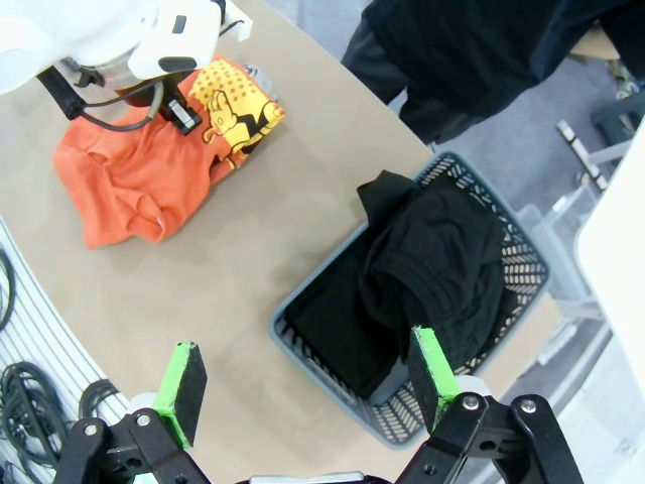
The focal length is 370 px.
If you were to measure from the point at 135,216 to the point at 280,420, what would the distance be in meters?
0.35

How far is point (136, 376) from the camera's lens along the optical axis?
473 millimetres

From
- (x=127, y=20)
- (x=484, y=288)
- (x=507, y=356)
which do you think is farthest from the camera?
(x=507, y=356)

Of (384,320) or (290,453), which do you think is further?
(290,453)

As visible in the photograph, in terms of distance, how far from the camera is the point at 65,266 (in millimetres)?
473

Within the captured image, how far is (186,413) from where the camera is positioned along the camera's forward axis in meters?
0.11

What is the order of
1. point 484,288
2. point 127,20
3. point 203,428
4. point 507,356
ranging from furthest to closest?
point 507,356 > point 203,428 > point 484,288 > point 127,20

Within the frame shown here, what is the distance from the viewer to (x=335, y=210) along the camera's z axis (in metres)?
0.52

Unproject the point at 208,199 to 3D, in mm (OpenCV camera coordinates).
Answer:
(-162, -74, 500)

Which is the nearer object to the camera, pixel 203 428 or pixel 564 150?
pixel 203 428

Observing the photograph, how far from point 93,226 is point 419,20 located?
0.59 m

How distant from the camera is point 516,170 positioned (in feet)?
4.98

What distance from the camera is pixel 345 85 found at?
531 millimetres

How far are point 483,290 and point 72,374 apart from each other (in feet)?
2.45

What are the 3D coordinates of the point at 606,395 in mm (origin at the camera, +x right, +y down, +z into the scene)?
(1297, 660, 1222)

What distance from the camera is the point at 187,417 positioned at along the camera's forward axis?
106mm

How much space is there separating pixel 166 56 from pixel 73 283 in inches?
16.12

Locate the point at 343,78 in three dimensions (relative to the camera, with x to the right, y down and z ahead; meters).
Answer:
(0.032, -0.271, 0.532)

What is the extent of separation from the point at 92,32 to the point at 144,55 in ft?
0.17

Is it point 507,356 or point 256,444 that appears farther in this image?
point 507,356

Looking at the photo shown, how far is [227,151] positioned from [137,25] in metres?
0.25

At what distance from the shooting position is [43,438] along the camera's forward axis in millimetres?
526

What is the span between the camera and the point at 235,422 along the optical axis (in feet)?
1.58
